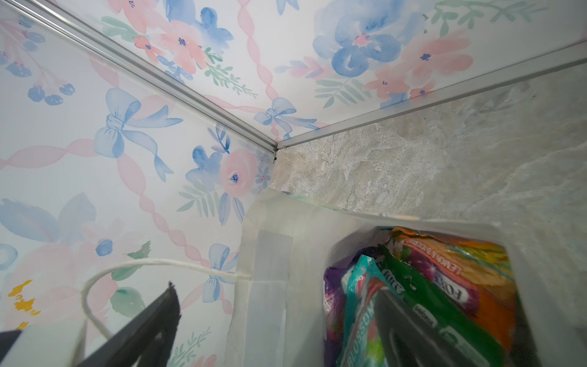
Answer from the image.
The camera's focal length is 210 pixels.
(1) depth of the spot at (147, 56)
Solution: roughly 44.8 cm
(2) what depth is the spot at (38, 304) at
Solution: roughly 35.1 cm
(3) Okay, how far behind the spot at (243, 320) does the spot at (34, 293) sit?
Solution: roughly 20.4 cm
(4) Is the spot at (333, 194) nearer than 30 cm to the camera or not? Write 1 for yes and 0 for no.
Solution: 0
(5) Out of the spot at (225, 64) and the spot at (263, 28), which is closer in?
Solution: the spot at (263, 28)
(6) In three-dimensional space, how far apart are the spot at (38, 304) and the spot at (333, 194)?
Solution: roughly 56.0 cm
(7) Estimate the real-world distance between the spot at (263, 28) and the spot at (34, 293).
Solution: roughly 56.7 cm
